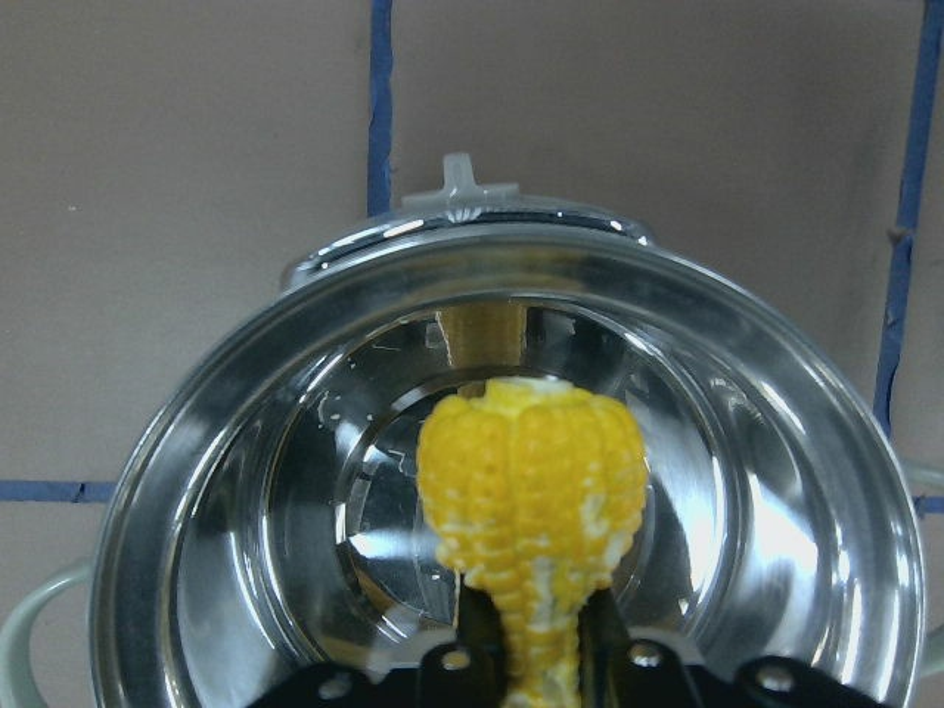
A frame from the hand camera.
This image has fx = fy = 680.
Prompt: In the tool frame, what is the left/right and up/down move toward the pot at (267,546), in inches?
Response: left 3.6, down 1.0

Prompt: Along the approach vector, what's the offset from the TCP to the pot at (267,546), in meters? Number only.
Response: 0.093

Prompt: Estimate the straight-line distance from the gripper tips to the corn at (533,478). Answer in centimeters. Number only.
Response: 3.9

